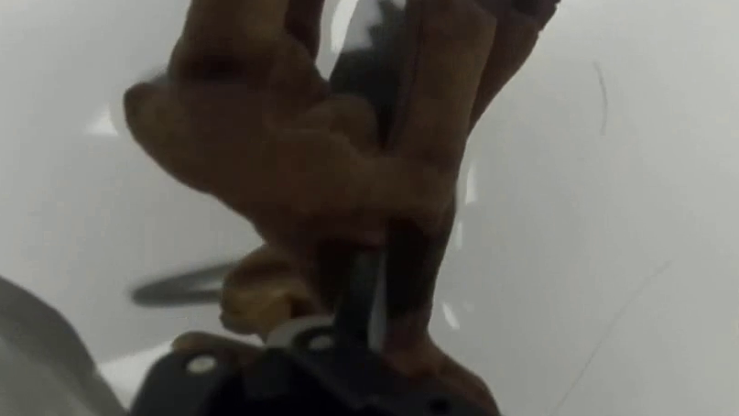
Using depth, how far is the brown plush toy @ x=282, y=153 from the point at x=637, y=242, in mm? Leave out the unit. 173
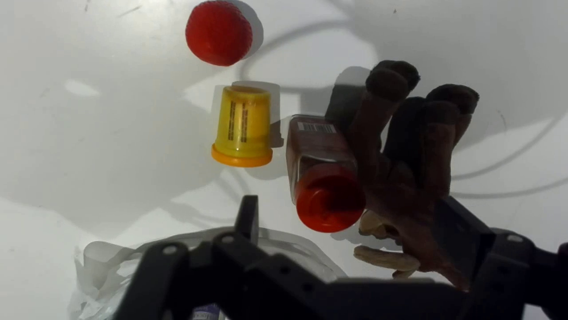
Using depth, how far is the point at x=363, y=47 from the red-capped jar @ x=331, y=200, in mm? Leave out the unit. 134
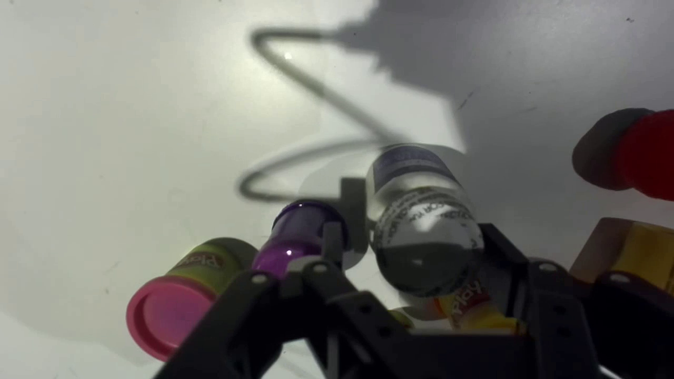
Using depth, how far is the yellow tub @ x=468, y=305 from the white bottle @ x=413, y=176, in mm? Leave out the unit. 80
